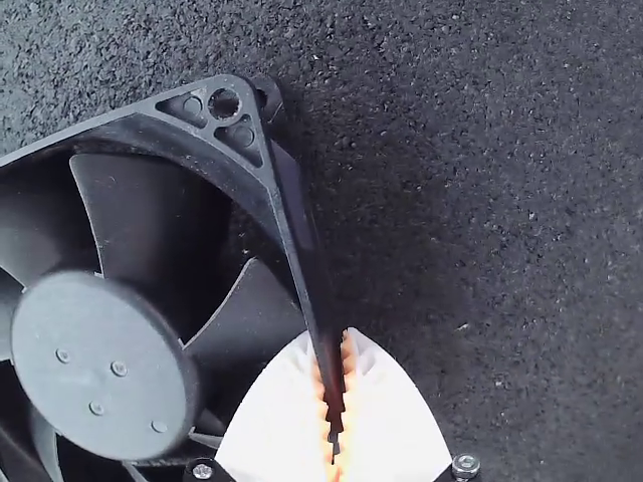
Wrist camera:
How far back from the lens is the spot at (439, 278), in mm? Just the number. 120
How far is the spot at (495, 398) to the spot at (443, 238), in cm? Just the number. 4.4
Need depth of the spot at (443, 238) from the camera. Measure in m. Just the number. 0.117
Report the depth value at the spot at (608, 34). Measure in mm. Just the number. 101
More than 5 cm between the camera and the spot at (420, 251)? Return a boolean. True
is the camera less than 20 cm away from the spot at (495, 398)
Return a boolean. True
